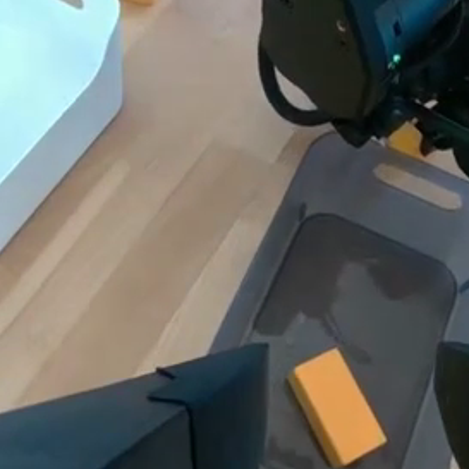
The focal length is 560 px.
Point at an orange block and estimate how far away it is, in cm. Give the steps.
Location: (335, 406)
Opposite edges: (311, 359), (360, 456)
Span in pixels = √((360 − 311)² + (456 − 359)²) = 109 px
True span ≈ 6.1 cm
Distance from the camera = focal length × true span / span in pixels = 560 × 6.1 / 109 = 31.3 cm
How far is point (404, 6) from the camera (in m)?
0.216
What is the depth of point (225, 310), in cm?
36.1
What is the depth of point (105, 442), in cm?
4.9
